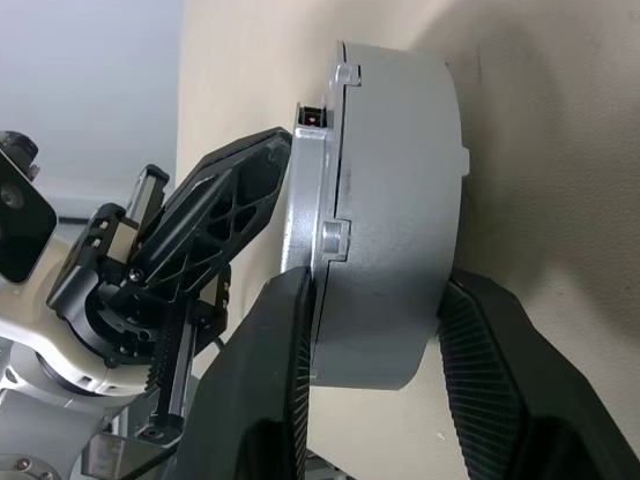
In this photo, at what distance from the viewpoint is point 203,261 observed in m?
0.143

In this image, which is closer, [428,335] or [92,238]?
[428,335]

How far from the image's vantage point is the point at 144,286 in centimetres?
14.8

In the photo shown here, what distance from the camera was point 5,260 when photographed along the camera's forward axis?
14.4cm

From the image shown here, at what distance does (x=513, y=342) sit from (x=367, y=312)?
2.8 centimetres

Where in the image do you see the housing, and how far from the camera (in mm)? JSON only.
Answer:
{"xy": [400, 186], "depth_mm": 83}

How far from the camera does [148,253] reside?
5.66 inches

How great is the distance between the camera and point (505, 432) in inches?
2.48

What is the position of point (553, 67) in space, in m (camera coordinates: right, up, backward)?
(0.053, 0.039, -0.102)

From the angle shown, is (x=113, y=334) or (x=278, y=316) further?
(x=113, y=334)

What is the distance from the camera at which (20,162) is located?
6.26 inches

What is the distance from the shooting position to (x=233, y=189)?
12.9 centimetres

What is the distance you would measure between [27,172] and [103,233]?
0.127 ft

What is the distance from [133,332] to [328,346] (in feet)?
0.322

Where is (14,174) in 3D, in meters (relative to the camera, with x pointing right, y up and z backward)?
(-0.103, 0.022, -0.152)

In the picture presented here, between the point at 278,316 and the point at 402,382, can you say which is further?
the point at 402,382

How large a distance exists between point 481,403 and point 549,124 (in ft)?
0.220

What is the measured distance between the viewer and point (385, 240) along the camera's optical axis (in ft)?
0.271
